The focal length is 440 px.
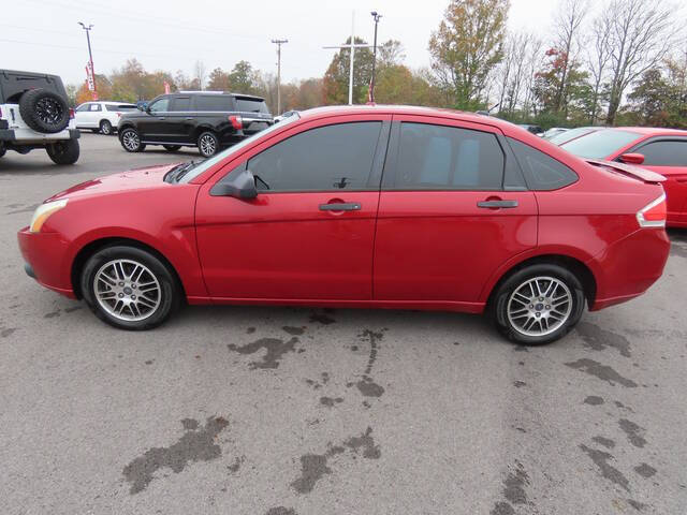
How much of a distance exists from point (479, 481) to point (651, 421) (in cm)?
126

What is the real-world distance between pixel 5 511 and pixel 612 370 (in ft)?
11.8

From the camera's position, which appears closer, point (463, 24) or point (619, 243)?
point (619, 243)

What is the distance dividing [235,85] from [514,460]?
78.7 m

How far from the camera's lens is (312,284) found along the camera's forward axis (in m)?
3.24

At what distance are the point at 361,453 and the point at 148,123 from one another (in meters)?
14.4

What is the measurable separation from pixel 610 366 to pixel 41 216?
432 centimetres

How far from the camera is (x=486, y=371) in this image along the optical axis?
305 cm

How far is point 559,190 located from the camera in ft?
10.2

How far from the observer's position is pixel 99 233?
3.14 m

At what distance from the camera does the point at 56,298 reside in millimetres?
3865

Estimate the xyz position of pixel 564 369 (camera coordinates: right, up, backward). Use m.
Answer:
(1.57, -0.80, -3.11)

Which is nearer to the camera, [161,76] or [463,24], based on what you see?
[463,24]

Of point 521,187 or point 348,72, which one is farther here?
point 348,72

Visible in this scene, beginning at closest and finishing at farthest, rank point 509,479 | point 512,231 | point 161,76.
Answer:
point 509,479 → point 512,231 → point 161,76

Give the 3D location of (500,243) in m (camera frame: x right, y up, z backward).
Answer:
(1.12, 0.10, -3.11)

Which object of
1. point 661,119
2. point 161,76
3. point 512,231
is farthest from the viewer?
point 161,76

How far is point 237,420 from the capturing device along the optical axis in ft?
8.14

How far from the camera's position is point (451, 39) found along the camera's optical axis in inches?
1350

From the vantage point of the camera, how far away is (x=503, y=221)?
3.07 meters

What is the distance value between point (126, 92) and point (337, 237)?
7563 cm

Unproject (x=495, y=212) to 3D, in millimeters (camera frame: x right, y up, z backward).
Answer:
(1060, 311, -3062)

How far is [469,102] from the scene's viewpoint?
3572 cm
